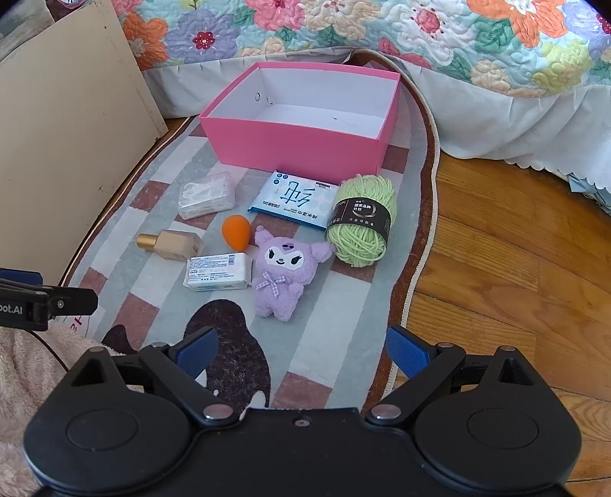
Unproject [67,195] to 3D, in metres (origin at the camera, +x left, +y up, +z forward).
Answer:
(0.415, 0.119, 0.361)

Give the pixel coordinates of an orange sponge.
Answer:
[236, 232]

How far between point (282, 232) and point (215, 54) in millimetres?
447

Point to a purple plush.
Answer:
[282, 273]

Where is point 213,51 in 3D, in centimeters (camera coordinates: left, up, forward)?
(19.7, 46.7, 47.3)

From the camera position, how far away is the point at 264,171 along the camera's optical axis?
0.49 metres

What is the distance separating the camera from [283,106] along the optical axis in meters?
0.55

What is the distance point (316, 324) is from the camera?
36.8cm

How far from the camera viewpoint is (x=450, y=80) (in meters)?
0.38

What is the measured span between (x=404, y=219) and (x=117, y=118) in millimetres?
594

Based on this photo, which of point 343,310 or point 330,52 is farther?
point 330,52

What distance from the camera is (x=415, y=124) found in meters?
0.50

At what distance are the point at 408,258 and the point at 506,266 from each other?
0.18m

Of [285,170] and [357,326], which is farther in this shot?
[285,170]

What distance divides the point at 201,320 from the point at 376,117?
0.50 meters

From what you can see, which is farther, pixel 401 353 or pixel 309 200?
pixel 309 200

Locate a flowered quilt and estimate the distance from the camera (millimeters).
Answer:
(382, 34), 358 millimeters

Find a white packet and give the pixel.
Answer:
(218, 272)

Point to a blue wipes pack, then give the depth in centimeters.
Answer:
[294, 199], 43.9 centimeters

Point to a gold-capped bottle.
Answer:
(170, 242)

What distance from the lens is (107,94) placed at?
389mm

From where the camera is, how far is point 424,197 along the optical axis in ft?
1.48

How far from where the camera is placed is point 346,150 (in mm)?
389
